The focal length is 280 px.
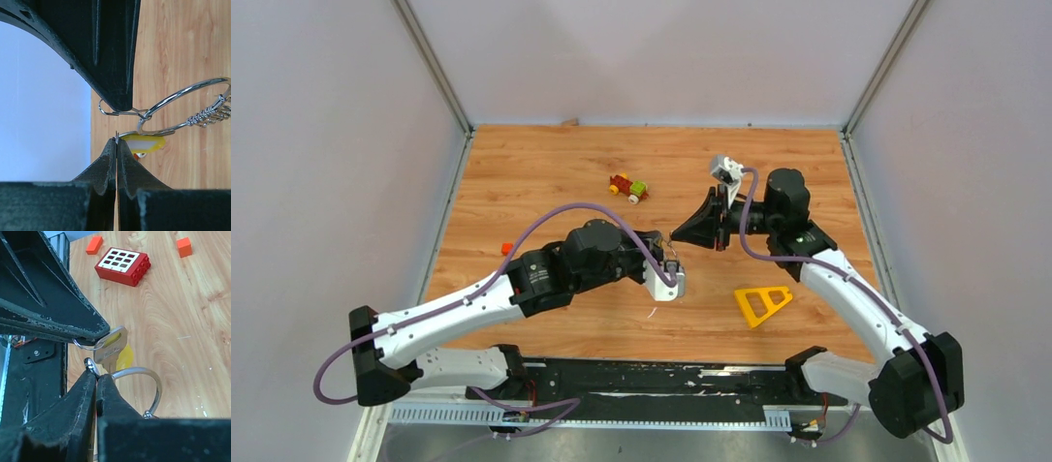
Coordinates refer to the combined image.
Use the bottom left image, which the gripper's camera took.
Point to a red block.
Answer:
(122, 265)

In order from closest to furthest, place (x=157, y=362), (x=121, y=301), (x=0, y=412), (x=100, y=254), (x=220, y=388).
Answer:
(x=220, y=388), (x=157, y=362), (x=0, y=412), (x=121, y=301), (x=100, y=254)

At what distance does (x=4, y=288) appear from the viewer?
14.9 cm

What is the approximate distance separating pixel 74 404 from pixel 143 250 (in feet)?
1.890

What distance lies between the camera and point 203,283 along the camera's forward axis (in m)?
0.514

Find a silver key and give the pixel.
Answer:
(114, 347)

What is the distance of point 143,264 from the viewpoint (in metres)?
0.563

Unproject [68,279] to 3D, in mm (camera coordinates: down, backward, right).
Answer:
(-38, -162, -27)

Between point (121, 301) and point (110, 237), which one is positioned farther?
point (110, 237)

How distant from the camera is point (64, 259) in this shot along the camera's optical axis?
699 mm

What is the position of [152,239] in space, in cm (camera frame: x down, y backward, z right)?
(-24.0, -63.1, 8.2)

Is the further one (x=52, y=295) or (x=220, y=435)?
(x=52, y=295)

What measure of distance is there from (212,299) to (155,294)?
106 millimetres

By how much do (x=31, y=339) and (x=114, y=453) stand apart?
0.565 meters

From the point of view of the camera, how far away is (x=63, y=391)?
1.639 feet

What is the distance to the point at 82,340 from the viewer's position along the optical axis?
6.07 inches

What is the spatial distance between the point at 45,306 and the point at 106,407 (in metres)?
0.077

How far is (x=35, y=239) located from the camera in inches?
6.52

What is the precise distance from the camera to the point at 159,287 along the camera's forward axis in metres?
0.546
